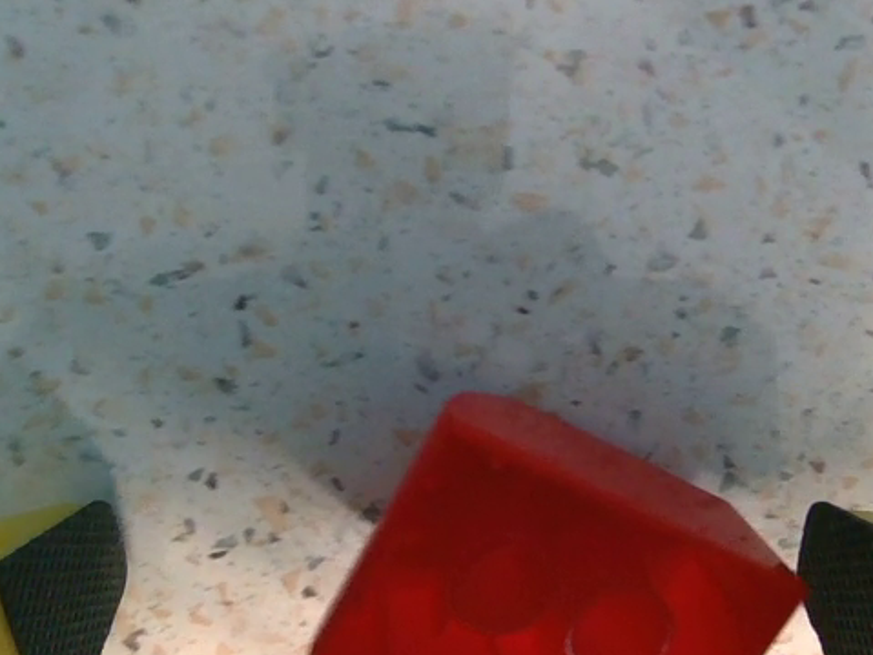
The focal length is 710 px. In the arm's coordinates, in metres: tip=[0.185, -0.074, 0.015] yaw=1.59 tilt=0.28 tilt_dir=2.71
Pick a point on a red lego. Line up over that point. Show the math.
Red lego: at (560, 575)
Spot straight below the gripper: (461, 544)
Offset right in the picture ≈ 0.009 m
Offset up in the picture ≈ 0.005 m, after correcting for the viewing angle (in raw pixels, the point is below the landing spot)
Picture right, in the arm's axes = (cos(yaw), sin(yaw)) = (cos(1.59), sin(1.59)) = (-0.019, 1.000)
Picture up, in the arm's axes = (-sin(yaw), cos(yaw)) = (-1.000, -0.019)
Move = offset right × picture right + offset up × picture up = 0.009 × (-0.019, 1.000) + 0.005 × (-1.000, -0.019) = (-0.005, 0.009) m
Target = tip + move = (0.185, -0.074) + (-0.005, 0.009) = (0.180, -0.065) m
Length of the move = √((-0.005)² + 0.009²) = 0.010 m
Lined up before moving (within 0.02 m)? 0.010 < 0.02, so yes
